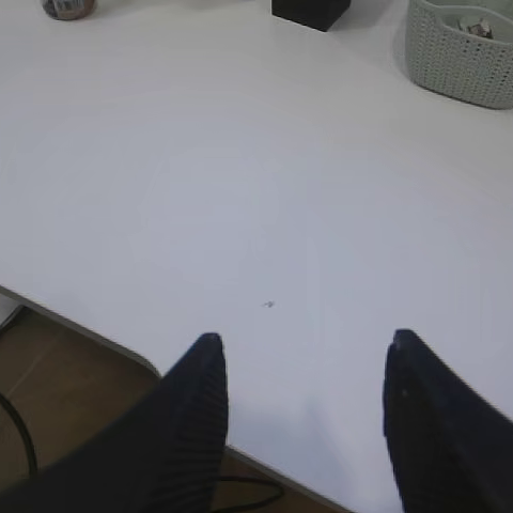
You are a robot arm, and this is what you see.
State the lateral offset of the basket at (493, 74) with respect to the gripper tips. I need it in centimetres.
18.3 centimetres right
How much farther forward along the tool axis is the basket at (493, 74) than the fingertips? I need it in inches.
15.9 inches
